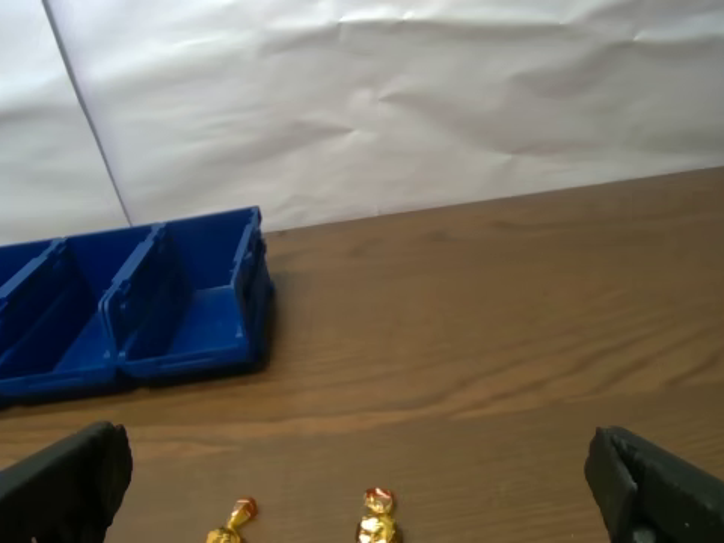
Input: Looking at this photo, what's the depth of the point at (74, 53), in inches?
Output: Around 20.0 inches
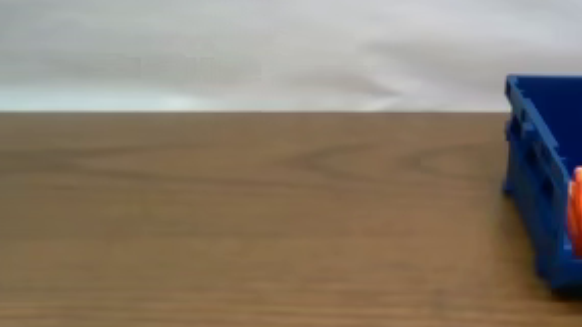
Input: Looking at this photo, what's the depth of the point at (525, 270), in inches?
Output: Around 15.3 inches
